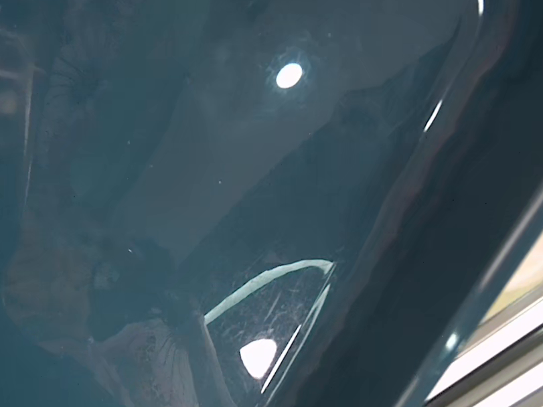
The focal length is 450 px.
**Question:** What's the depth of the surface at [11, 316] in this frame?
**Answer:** Approximately 0.228 m

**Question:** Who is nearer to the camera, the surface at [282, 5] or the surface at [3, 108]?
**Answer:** The surface at [282, 5]

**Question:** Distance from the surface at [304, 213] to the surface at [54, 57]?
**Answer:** Approximately 0.121 m

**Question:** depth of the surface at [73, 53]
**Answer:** Approximately 0.197 m

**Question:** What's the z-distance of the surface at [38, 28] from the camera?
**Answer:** Approximately 0.198 m

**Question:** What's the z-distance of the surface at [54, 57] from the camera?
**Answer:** Approximately 0.199 m

